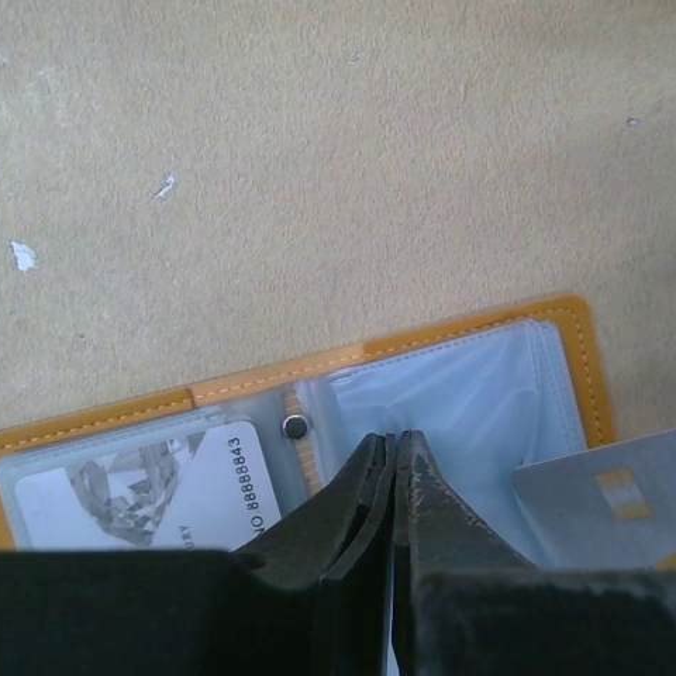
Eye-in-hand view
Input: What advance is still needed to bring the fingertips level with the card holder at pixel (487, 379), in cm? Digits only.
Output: 1.6
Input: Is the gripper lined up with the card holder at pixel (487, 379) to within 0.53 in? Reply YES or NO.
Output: NO
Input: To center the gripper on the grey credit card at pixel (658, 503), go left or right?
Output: right
